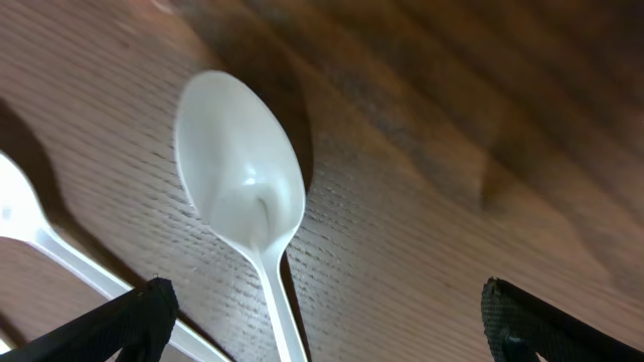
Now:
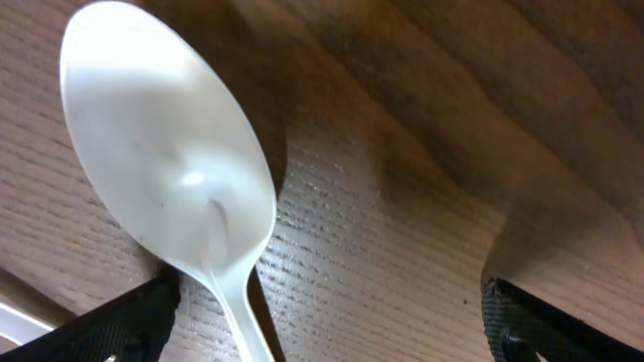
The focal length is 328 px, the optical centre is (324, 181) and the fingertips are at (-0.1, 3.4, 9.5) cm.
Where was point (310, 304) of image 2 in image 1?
[326, 282]
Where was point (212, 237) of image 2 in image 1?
[257, 224]
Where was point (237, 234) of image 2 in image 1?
[276, 222]
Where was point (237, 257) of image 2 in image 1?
[275, 240]
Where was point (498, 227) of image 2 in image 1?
[471, 225]
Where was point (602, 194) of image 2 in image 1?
[548, 201]
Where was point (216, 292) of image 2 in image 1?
[258, 266]
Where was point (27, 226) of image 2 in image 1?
[126, 214]
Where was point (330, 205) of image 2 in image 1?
[343, 204]
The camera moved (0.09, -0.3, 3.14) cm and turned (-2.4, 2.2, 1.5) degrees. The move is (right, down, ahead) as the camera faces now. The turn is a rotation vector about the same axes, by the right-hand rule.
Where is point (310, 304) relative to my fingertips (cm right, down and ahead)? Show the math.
Same point in image 1: (326, 282)
Lens distortion: small
Without the rotation = (326, 282) rotated by (2.4, -2.2, -1.5) degrees = (316, 267)
Parallax in y = 267 − 304 = -37 px
Pixels from centre = 267 − 181 = 86 px
Depth = (focal length × move down − pixels from centre × move ahead) ÷ parallax = (328 × (-0.3) − 86 × 3.14) ÷ (-37) = (-98.4 − 270.04) ÷ (-37) = -368.44 ÷ (-37) = 10.0 cm
Right of the camera = (x − centre x) × depth ÷ focal length = (310 − 324) × 10.0 ÷ 328 = -0.4 cm
Down from the camera = (y − centre y) × depth ÷ focal length = (304 − 181) × 10.0 ÷ 328 = 3.8 cm
Offset = (right, down, depth) − fingertips = (-0.4, 3.8, 10.0) − (-0.1, 3.4, 9.5) = (-0.3, 0.4, 0.5) cm
Is that point where the fingertips would close? yes
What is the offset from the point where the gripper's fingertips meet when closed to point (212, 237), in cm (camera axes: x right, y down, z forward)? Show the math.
Same point in image 1: (257, 224)
Lens distortion: small
Without the rotation = (257, 224) rotated by (2.4, -2.2, -1.5) degrees = (245, 212)
Parallax in x = 245 − 212 = 33 px
Pixels from centre = 245 − 324 = -79 px
Depth = (focal length × move right − pixels from centre × move ahead) ÷ parallax = (328 × 0.09 − (-79) × 3.14) ÷ 33 = (29.52 − (-248.06)) ÷ 33 = 277.58 ÷ 33 = 8.4 cm
Right of the camera = (x − centre x) × depth ÷ focal length = (212 − 324) × 8.4 ÷ 328 = -2.9 cm
Down from the camera = (y − centre y) × depth ÷ focal length = (237 − 181) × 8.4 ÷ 328 = 1.4 cm
Offset = (right, down, depth) − fingertips = (-2.9, 1.4, 8.4) − (-0.1, 3.4, 9.5) = (-2.8, -2.0, -1.1) cm
Is that point where the fingertips would close? no
